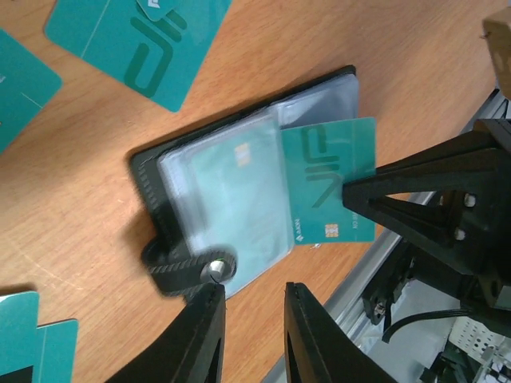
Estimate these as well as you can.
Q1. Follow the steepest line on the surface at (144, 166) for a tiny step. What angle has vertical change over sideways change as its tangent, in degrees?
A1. 15

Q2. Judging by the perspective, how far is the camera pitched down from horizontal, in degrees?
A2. 45

